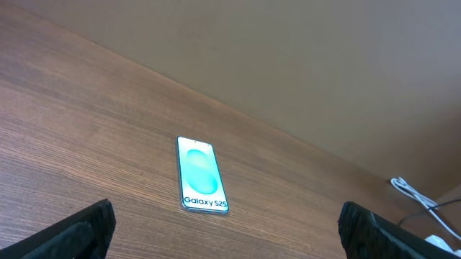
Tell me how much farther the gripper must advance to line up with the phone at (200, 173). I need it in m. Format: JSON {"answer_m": 0.219}
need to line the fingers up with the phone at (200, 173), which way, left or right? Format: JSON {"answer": "left"}
